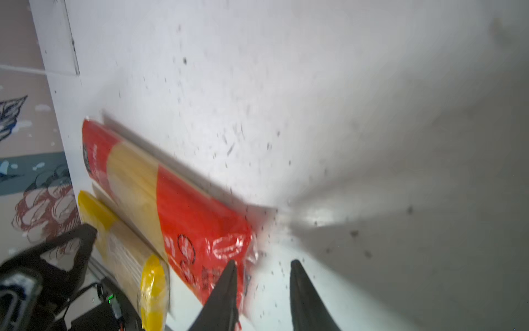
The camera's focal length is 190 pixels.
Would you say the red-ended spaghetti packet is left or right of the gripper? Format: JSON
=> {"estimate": "left"}
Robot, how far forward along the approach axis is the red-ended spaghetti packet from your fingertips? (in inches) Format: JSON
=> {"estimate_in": 1.0}
